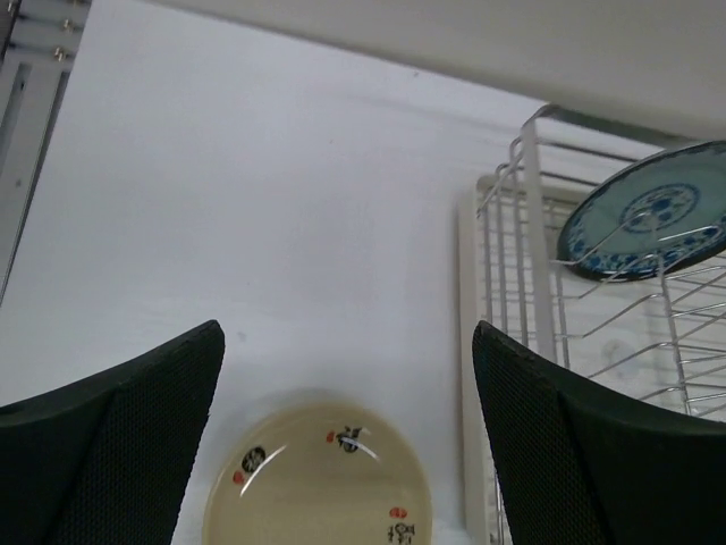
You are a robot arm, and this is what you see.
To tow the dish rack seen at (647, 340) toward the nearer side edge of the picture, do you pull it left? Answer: no
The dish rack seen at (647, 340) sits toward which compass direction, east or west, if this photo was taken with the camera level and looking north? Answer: east
